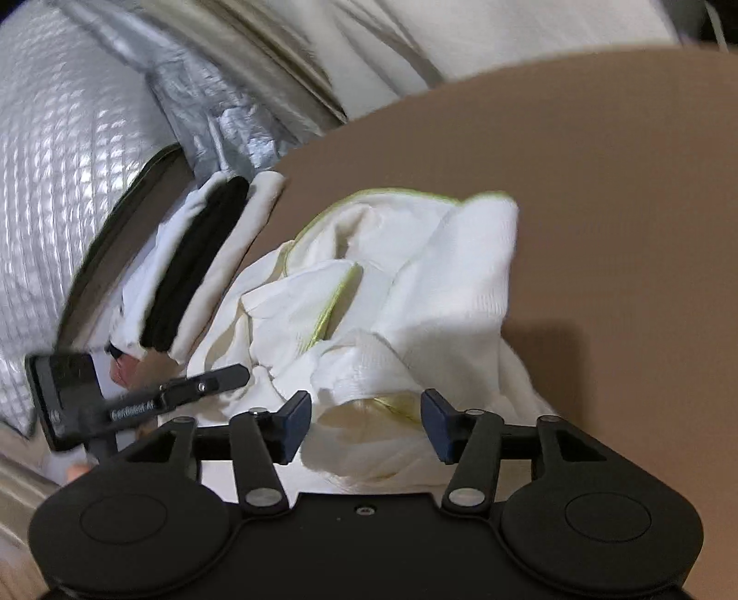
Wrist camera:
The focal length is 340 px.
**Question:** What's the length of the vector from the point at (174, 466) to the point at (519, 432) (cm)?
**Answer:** 9

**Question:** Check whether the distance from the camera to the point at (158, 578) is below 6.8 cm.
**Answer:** Yep

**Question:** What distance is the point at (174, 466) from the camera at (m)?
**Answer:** 0.06

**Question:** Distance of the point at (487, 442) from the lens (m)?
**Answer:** 0.08

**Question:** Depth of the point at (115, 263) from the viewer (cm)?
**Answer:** 97

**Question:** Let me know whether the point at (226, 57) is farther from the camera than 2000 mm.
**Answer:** Nope

